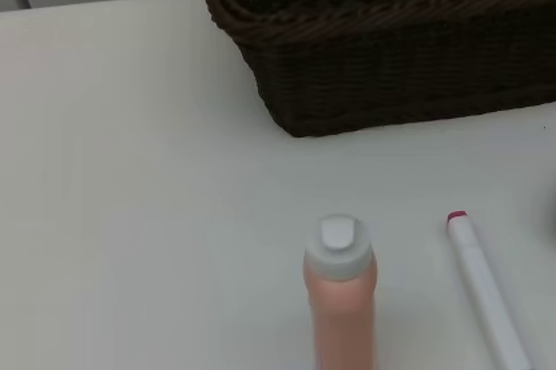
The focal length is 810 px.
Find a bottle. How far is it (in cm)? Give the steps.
Position in the image: (344, 325)
Edge pixels: (311, 311), (375, 310)
Apparent size = sqrt((375 - 311)^2 + (311 - 310)^2) = 64 px
Real size: about 3.0 cm
Depth = focal length * real size / apparent size = 810 * 3.0 / 64 = 38.0 cm
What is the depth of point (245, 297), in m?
0.476
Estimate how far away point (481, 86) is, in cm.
54.3
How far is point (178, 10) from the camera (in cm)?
63.8
